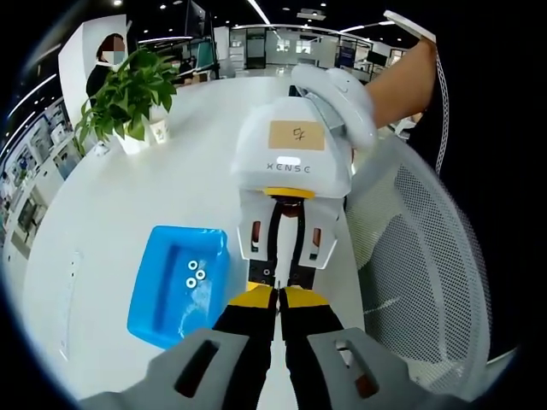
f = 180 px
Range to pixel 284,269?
25.0 centimetres.
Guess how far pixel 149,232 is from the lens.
27.8 centimetres.
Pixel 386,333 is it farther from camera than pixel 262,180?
Yes.
